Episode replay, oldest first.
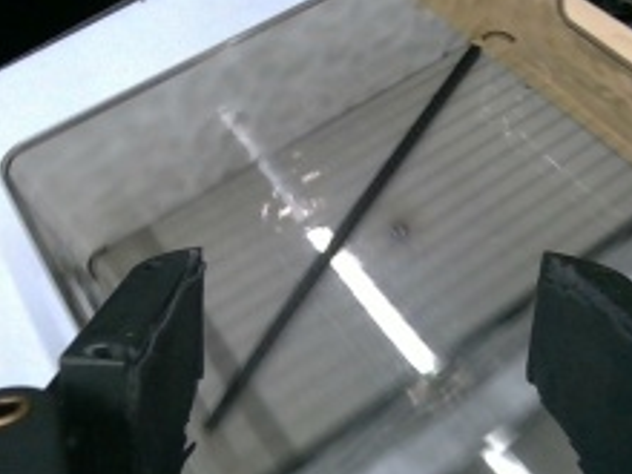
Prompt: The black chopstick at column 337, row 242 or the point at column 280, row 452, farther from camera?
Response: black chopstick at column 337, row 242

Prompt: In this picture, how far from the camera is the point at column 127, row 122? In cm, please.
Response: 25.0

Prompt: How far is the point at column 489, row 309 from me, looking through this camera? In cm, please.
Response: 26.2

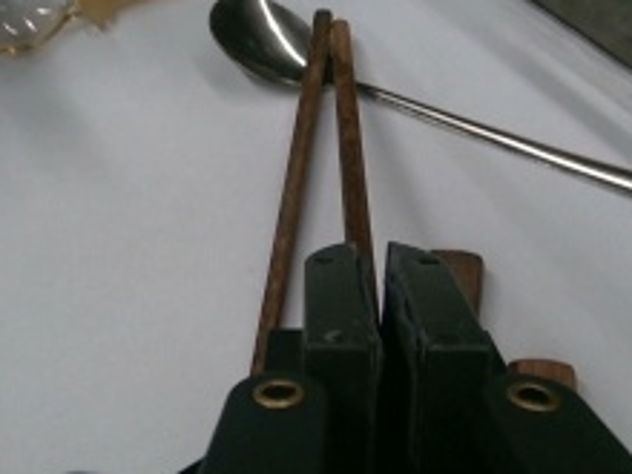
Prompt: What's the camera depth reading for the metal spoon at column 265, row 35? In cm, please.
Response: 22.6

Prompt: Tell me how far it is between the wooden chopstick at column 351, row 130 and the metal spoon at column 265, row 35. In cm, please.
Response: 5.3

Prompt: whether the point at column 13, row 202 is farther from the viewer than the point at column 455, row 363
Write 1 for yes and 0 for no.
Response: 1

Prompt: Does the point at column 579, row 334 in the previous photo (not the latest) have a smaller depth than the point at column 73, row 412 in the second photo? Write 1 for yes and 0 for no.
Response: 1

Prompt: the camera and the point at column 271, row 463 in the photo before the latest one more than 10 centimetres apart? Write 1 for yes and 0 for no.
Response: 1

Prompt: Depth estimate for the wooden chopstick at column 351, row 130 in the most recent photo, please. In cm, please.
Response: 20.5

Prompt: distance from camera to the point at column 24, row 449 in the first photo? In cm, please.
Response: 5.9

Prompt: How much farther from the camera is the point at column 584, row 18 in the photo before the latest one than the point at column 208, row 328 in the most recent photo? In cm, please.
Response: 13.3

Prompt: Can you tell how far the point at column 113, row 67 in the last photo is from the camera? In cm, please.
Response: 24.8

